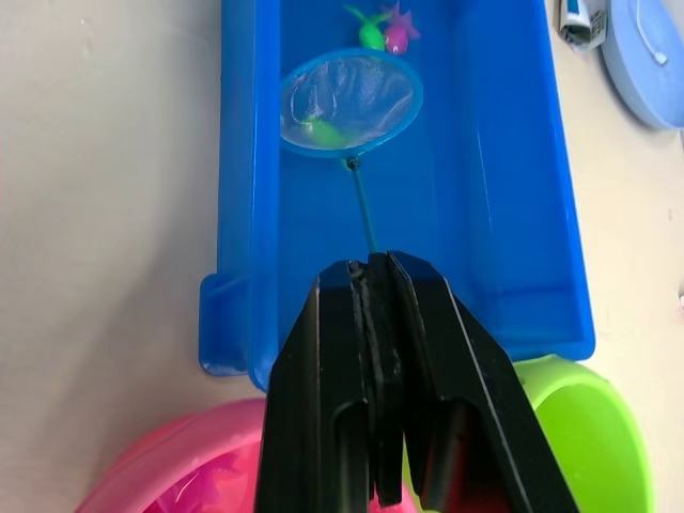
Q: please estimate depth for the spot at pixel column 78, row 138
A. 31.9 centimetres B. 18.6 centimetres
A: B
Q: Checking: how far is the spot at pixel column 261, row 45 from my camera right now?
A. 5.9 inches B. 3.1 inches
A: A
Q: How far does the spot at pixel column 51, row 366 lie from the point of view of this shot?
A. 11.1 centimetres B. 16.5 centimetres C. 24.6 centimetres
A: B
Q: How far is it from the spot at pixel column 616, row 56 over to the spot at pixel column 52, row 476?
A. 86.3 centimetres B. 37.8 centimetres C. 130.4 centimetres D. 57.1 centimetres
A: D
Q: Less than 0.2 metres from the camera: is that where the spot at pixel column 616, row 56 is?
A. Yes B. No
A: B
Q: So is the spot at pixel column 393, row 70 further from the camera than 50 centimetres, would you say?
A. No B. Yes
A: A
